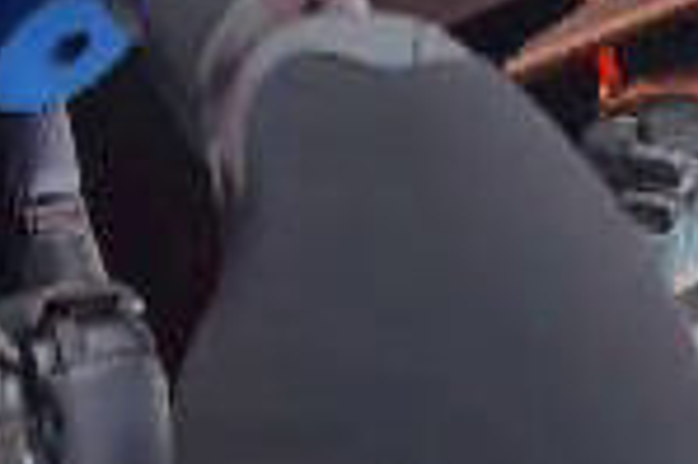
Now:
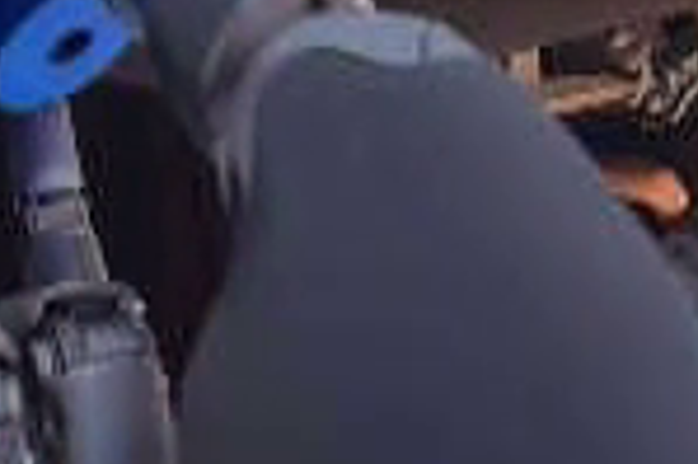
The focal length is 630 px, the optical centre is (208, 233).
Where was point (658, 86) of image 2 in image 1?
out of view
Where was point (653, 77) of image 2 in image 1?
out of view
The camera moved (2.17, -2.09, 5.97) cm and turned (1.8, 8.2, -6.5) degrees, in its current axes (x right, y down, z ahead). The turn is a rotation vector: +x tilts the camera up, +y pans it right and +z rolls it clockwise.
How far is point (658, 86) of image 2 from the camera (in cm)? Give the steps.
Same point in image 1: out of view, so can't triangulate
Depth by eye ≈ 124.3 cm
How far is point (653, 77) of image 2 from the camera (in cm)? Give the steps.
Same point in image 1: out of view, so can't triangulate
Depth by eye ≈ 127.0 cm
